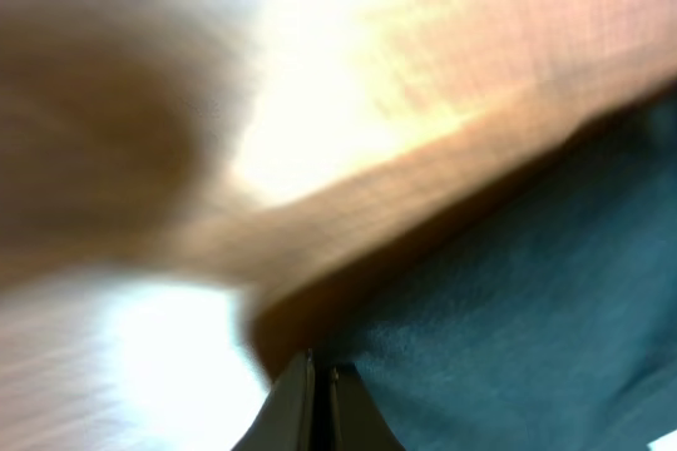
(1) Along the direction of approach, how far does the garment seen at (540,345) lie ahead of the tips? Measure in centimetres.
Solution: 5
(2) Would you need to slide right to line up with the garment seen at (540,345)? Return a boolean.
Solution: True
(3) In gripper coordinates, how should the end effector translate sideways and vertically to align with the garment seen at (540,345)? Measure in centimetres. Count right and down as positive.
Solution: (8, 4)
